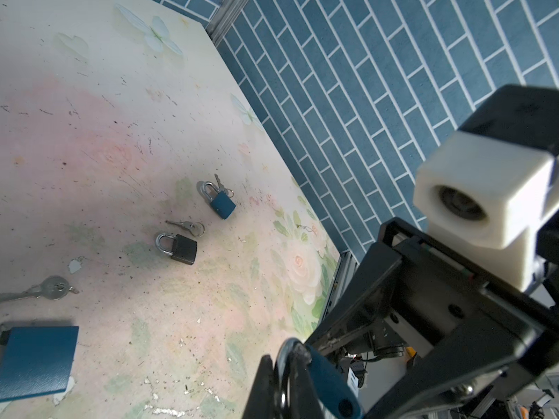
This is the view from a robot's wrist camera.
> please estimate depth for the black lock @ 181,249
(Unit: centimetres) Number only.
30.0
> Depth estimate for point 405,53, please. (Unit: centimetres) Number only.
56.5
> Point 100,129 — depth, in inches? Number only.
11.9
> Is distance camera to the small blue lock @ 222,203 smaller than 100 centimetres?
yes
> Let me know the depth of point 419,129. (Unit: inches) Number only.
23.4
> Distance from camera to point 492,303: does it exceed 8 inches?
no
